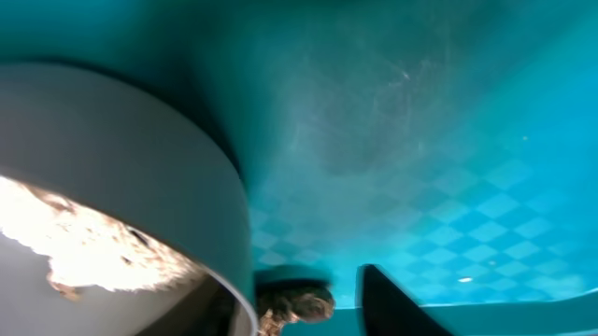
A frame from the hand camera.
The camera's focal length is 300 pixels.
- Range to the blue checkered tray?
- About 10.8 cm.
